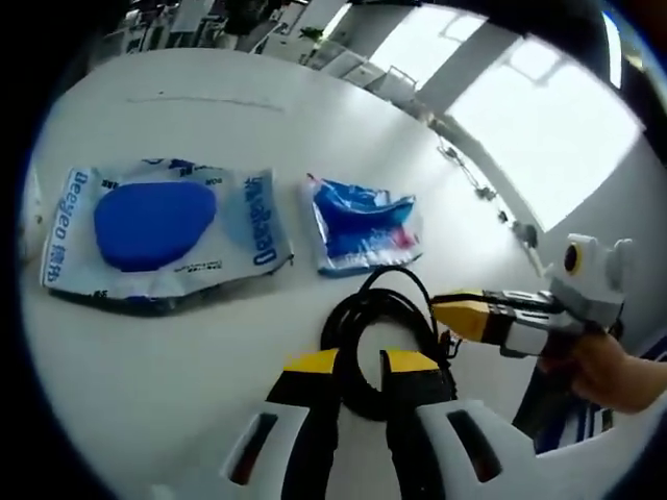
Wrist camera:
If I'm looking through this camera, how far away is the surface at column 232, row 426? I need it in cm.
8.2
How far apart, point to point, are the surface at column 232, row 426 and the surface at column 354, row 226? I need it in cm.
18.6
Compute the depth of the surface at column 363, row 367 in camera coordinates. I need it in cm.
14.7
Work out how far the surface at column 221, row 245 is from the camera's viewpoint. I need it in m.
0.130
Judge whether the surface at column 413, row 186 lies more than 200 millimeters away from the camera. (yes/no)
yes
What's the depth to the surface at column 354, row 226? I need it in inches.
8.0
